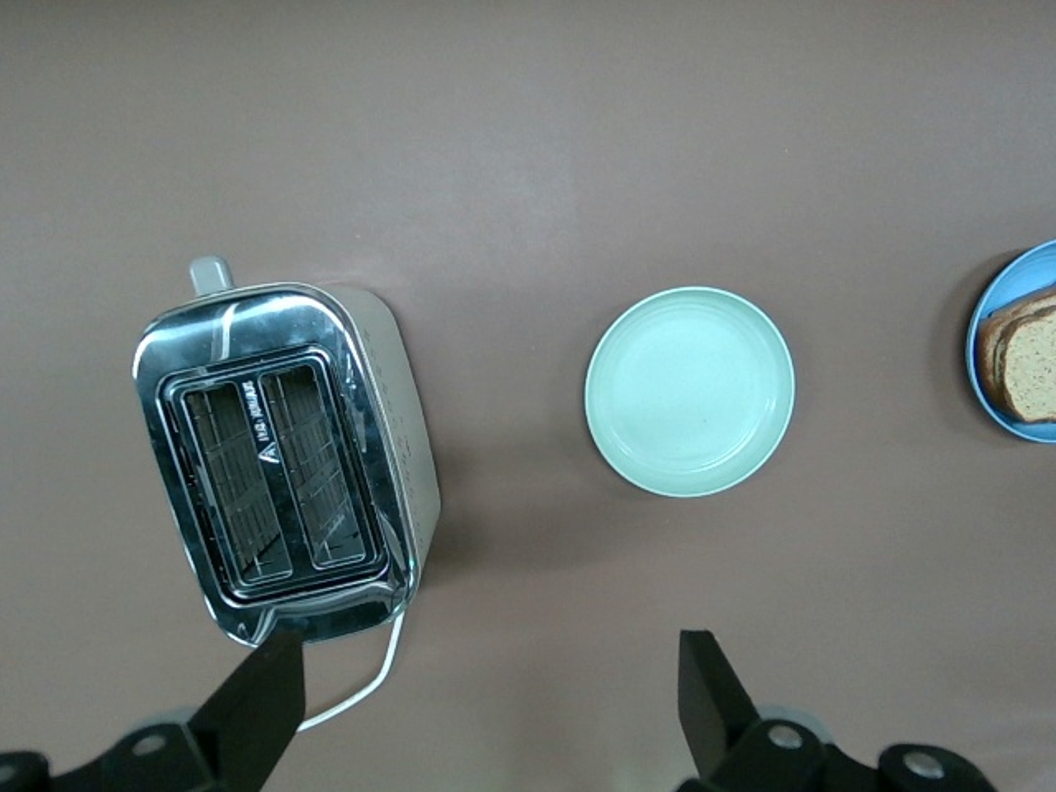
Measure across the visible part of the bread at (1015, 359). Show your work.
True size: about 11.0 cm
Edges: (1015, 302), (1015, 418)
Size in pixels = 418 - 302 = 116 px
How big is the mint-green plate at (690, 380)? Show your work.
True size: about 19.8 cm
Edges: (689, 287), (689, 495)
Size in pixels = 495 - 287 = 208 px
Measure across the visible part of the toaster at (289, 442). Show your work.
True size: about 24.3 cm
Edges: (249, 288), (341, 634)
Size in pixels = sqrt((341 - 249)^2 + (634 - 288)^2) = 358 px
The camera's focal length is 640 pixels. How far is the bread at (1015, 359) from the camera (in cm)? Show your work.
Depth = focal length * true size / size in pixels = 640 * 11.0 / 116 = 60.7 cm
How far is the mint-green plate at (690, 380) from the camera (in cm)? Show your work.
Depth = focal length * true size / size in pixels = 640 * 19.8 / 208 = 60.9 cm
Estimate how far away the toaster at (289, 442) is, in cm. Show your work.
Depth = focal length * true size / size in pixels = 640 * 24.3 / 358 = 43.4 cm
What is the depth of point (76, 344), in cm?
58.4
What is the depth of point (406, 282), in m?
0.589
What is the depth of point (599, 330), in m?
0.605
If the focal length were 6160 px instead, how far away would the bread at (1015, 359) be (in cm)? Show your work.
Depth = focal length * true size / size in pixels = 6160 * 11.0 / 116 = 584.1 cm
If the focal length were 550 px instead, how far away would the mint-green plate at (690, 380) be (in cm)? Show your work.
Depth = focal length * true size / size in pixels = 550 * 19.8 / 208 = 52.4 cm
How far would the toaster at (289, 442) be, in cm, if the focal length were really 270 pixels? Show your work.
Depth = focal length * true size / size in pixels = 270 * 24.3 / 358 = 18.3 cm
